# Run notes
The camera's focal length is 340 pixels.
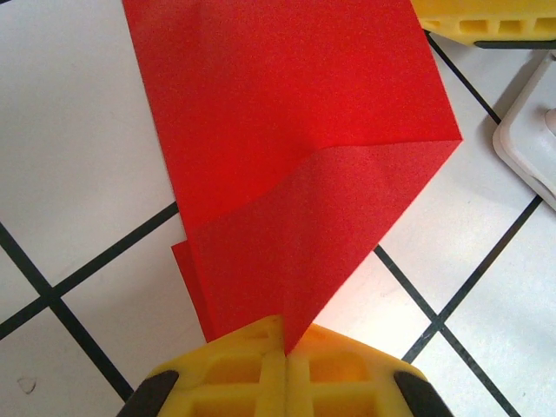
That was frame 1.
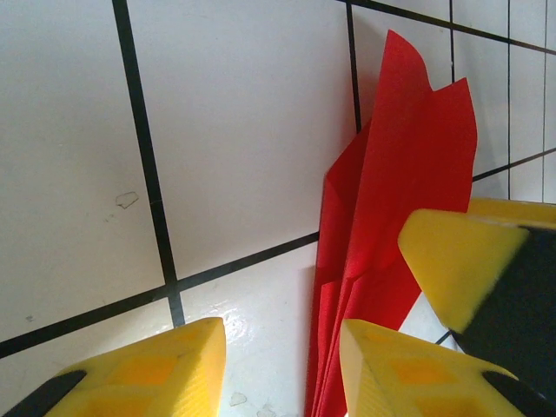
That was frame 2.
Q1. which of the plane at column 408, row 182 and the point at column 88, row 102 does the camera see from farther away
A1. The more distant is the plane at column 408, row 182.

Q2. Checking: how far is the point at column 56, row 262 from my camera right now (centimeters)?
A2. Close to 8.8 cm.

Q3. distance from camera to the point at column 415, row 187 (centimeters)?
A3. The camera is 17.9 cm from the point at column 415, row 187.

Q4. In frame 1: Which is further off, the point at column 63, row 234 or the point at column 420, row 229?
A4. That would be the point at column 420, row 229.

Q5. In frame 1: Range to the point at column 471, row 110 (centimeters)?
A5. Approximately 17.0 cm.

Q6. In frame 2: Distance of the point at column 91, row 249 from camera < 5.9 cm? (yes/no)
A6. No.

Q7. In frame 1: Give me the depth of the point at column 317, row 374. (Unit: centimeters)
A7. Depth: 7.1 cm.

